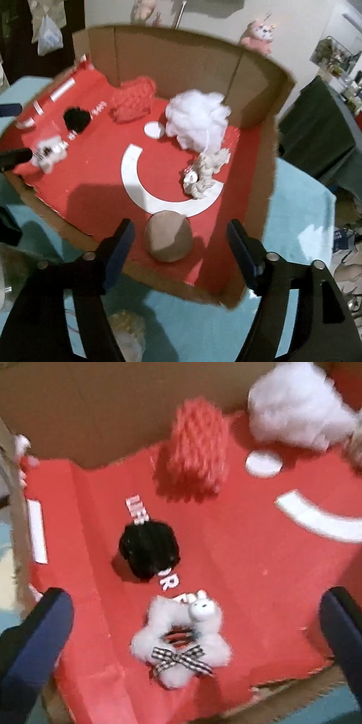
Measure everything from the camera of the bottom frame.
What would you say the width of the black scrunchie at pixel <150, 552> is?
My estimate is 4.0 cm.
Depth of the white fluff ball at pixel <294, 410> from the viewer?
Looks like 27.3 cm.
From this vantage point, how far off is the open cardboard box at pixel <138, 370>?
I'd estimate 27.8 cm.
